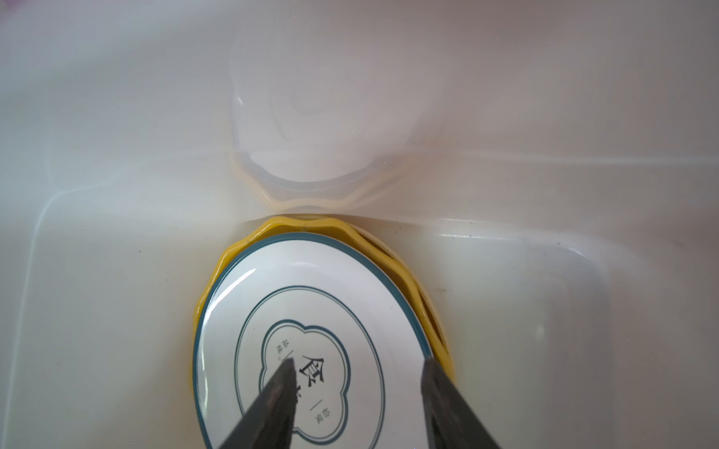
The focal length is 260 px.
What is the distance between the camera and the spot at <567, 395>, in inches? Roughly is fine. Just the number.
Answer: 6
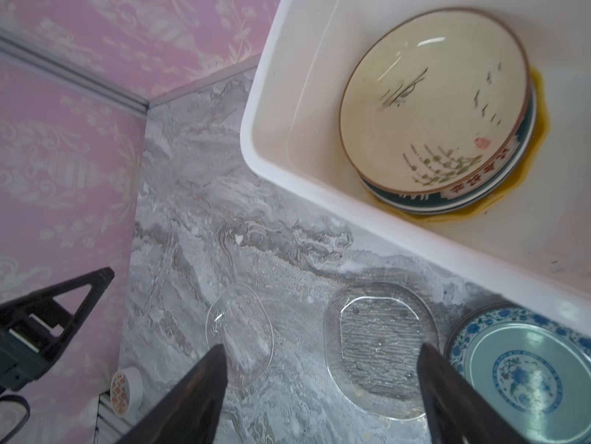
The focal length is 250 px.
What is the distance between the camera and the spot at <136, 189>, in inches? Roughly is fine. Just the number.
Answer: 30
